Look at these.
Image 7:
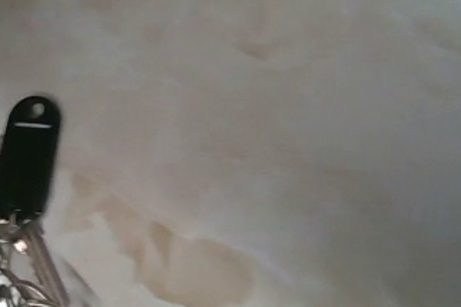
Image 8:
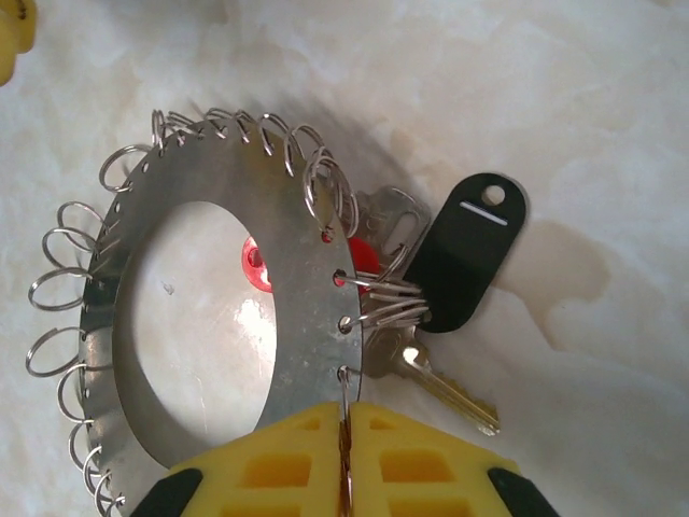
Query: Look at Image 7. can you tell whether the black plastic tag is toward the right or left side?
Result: Left
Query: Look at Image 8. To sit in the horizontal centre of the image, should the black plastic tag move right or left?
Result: Left
